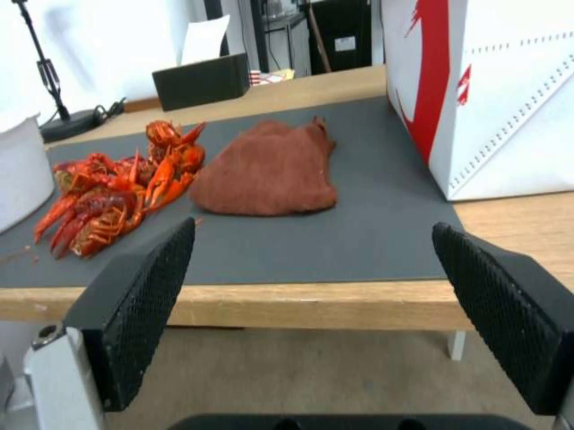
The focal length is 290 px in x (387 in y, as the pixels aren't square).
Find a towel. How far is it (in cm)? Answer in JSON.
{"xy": [266, 170], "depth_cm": 33.9}
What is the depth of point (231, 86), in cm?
76.0
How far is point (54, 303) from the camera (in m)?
0.266
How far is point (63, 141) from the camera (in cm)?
75.4
